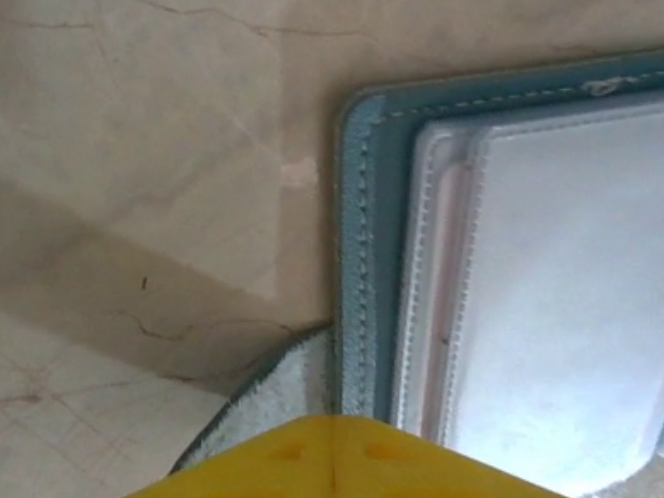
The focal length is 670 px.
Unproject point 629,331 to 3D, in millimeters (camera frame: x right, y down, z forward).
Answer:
(55, 15, 124)

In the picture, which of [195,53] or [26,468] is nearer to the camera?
[195,53]

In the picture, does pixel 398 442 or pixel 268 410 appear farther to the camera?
pixel 268 410

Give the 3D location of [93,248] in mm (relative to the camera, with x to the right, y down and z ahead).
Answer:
(-32, 0, 91)

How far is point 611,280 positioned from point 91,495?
9.6 centimetres

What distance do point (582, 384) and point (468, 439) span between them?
0.024 meters

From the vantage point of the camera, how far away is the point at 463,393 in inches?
4.74

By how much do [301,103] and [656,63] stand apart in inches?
2.27

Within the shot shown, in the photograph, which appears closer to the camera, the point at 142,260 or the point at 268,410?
the point at 142,260

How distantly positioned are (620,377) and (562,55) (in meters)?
0.066

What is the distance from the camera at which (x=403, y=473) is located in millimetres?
75

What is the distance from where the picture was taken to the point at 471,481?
0.073 m

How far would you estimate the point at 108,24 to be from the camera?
0.249 ft

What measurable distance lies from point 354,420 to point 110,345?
0.126ft

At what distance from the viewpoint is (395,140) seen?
95 mm

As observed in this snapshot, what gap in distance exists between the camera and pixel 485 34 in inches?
3.71

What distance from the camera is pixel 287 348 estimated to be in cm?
11.1

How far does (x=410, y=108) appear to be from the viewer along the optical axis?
0.304 feet

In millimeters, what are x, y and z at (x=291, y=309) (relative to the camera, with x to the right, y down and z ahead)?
(-7, 10, 109)

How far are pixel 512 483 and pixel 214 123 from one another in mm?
56

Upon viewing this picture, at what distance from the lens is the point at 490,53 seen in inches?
3.79
